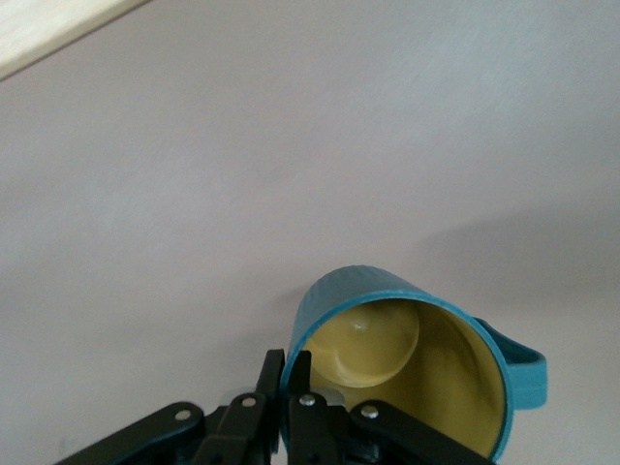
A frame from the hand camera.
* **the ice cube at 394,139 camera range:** no ice cube visible
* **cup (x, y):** 407,367
